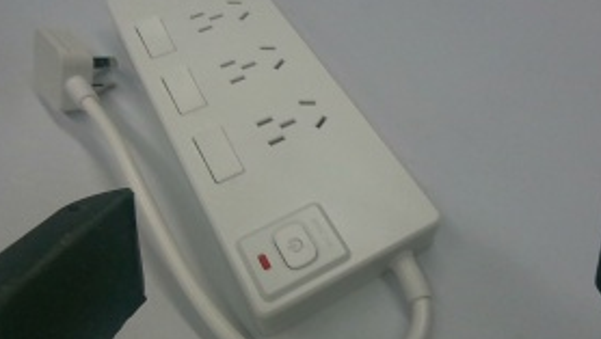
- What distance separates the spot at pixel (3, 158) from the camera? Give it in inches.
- ~9.7 inches.
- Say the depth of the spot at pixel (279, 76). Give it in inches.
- ~9.5 inches.
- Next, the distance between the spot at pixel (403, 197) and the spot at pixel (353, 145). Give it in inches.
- ~1.3 inches.
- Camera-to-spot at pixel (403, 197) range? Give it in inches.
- ~7.8 inches.
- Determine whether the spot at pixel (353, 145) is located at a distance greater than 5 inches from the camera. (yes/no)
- Yes.
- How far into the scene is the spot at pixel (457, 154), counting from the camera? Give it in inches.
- ~9.4 inches.
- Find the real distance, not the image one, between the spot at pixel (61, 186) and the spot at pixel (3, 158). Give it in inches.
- ~1.5 inches.
